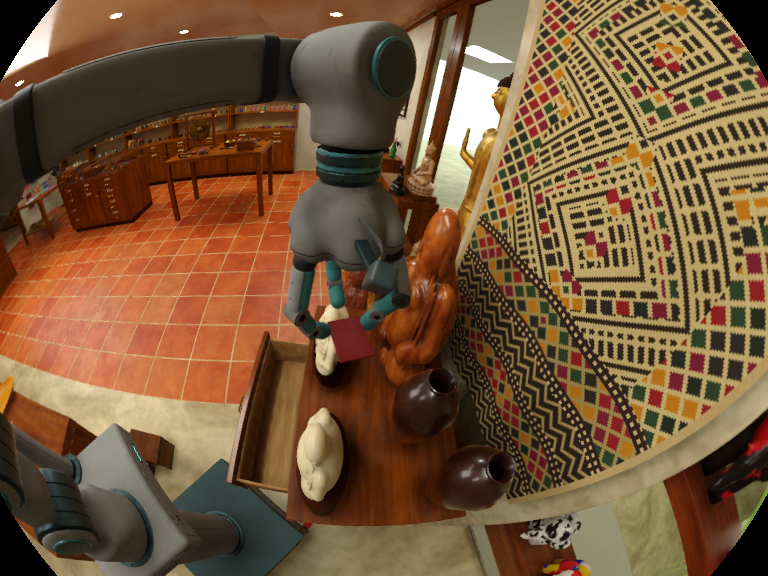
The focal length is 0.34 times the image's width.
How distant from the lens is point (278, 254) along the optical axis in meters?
2.33

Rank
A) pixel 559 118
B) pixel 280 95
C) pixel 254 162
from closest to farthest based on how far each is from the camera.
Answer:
pixel 280 95, pixel 559 118, pixel 254 162

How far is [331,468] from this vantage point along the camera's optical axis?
33.2 centimetres

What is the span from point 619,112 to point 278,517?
4.573 feet

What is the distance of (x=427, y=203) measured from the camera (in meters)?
1.46

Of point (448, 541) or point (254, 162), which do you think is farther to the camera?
point (254, 162)

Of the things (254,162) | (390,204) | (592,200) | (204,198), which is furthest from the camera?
(254,162)

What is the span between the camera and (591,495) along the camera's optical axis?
9.08 inches

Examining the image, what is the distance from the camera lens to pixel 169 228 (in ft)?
7.87

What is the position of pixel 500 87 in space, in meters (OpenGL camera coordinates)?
(0.368, 0.633, -0.601)

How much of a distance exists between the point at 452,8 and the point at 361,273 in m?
2.09

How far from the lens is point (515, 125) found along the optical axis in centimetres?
40.8

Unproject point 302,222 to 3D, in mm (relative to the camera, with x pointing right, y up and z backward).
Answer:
(-71, 57, -216)

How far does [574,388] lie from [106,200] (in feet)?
15.01

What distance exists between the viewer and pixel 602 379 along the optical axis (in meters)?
0.27

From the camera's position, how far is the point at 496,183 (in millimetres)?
496

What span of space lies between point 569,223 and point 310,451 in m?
0.51

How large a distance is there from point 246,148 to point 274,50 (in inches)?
115.84

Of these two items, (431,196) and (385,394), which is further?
(431,196)

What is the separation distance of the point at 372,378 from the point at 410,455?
0.22 meters

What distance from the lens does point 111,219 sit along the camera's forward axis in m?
2.15

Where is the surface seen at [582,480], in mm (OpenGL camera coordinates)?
(311, -302, -247)

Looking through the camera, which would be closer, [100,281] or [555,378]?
[555,378]
